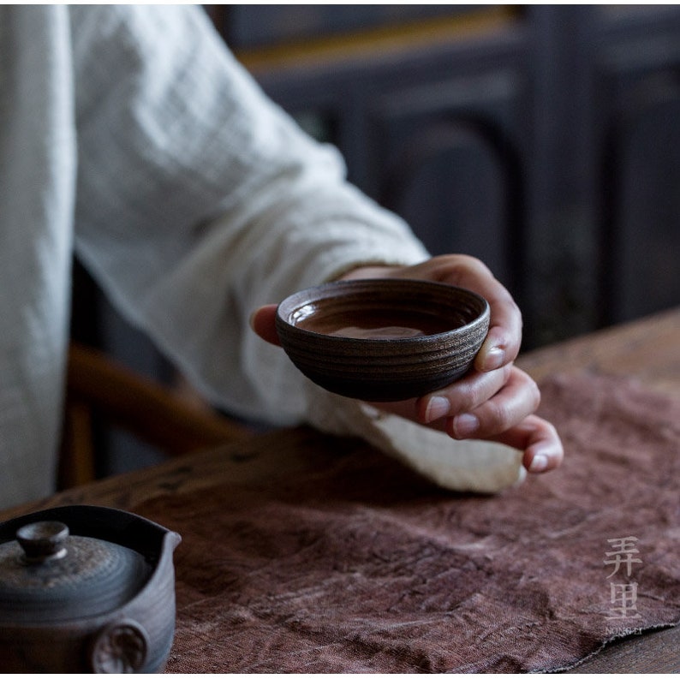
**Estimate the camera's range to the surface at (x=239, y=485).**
74.5 centimetres

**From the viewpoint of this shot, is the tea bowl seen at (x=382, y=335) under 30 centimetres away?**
No

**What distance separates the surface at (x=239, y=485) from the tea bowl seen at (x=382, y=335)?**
14.0 centimetres

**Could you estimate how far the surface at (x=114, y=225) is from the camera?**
93.9 centimetres

